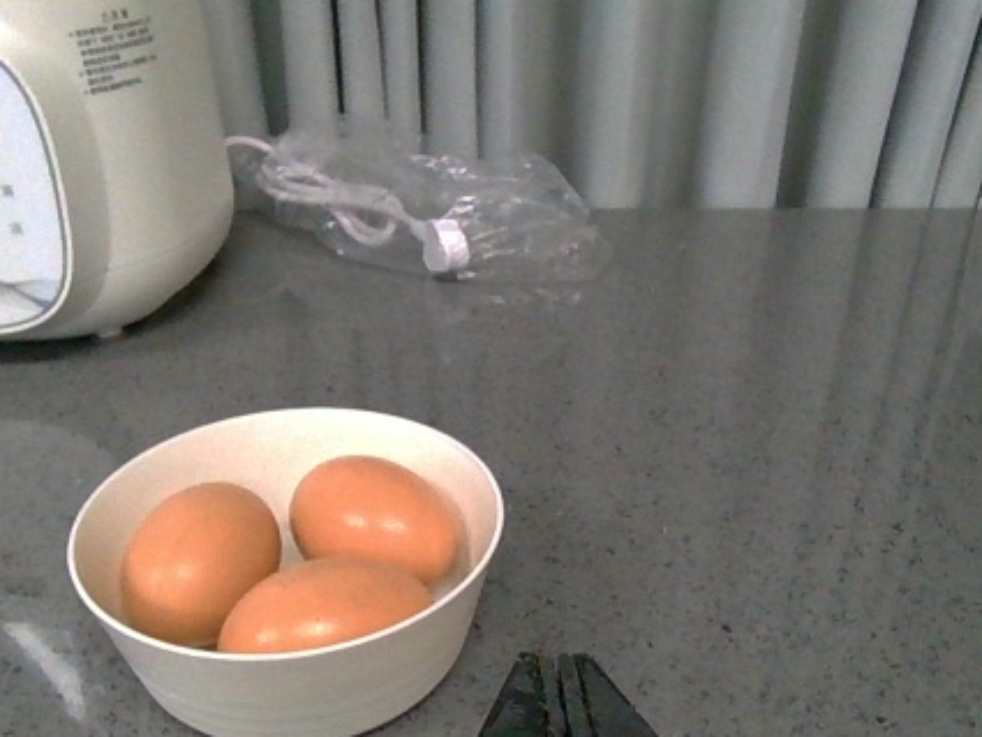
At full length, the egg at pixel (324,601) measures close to 49 millimetres.
